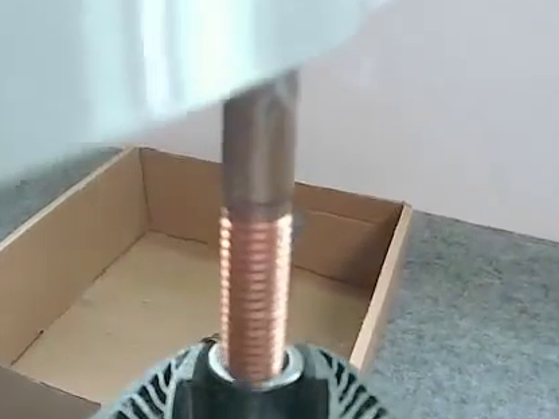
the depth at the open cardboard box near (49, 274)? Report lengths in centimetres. 35.5 cm or so.
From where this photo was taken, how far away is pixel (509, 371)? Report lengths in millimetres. About 331 mm.
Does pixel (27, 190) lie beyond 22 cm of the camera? yes
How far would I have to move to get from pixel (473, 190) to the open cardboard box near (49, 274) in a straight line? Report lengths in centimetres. About 29.7 cm apart.
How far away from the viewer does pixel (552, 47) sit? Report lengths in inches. About 15.0 in.
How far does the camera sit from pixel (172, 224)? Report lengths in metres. Roughly 0.440 m from the viewpoint.
